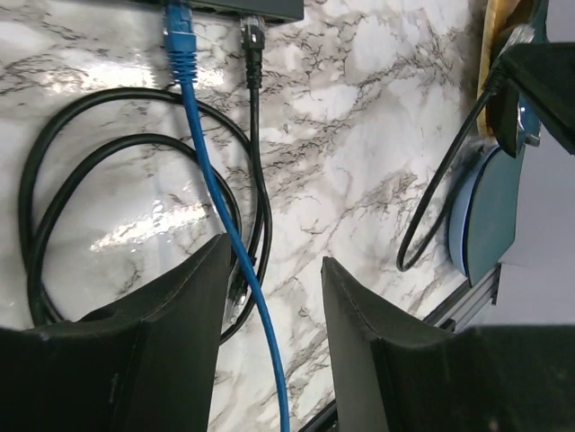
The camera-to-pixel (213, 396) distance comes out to 24 centimeters.
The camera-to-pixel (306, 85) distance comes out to 25 centimeters.
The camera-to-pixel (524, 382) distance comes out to 3 centimeters.
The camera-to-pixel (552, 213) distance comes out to 59 centimeters.
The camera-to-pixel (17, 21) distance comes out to 13 centimeters.
